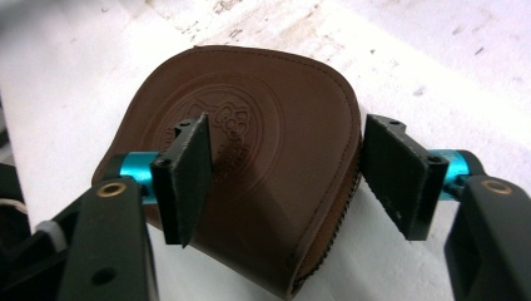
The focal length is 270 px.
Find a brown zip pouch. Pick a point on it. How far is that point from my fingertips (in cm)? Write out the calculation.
Where the fingertips would meet: pixel (286, 166), depth ≈ 11.2 cm
Brown zip pouch: pixel (276, 98), depth ≈ 9.7 cm
Forward = object depth − fingertip depth = 9.7 − 11.2 = -1.5 cm
Right of the fingertips ≈ -0.5 cm
Down from the fingertips ≈ -2.5 cm
Straight-line distance = √(forward² + right² + down²) = √((-1.5)² + (-0.5)² + (-2.5)²) = 3.0 cm
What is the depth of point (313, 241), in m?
0.081
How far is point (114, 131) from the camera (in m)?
0.164
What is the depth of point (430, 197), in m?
0.069
